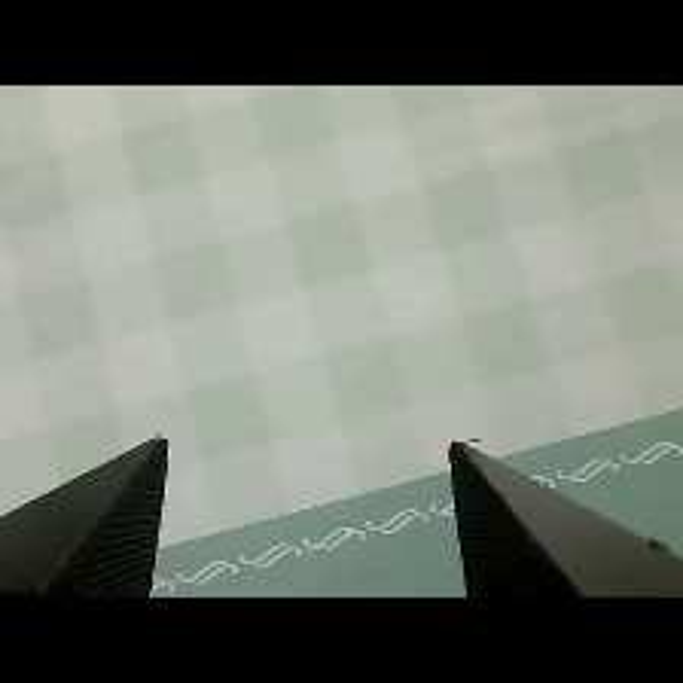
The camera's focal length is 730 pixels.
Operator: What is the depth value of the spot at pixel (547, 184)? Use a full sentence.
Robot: Judging by eye, the spot at pixel (547, 184) is 0.404 meters from the camera.
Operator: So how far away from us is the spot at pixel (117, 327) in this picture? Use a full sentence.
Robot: Looking through the camera, the spot at pixel (117, 327) is about 0.404 meters away.
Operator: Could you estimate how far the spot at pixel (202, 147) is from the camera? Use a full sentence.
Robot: Measured from the camera, the spot at pixel (202, 147) is 0.415 meters away.
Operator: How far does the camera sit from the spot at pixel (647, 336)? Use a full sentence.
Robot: Looking through the camera, the spot at pixel (647, 336) is about 0.392 meters away.
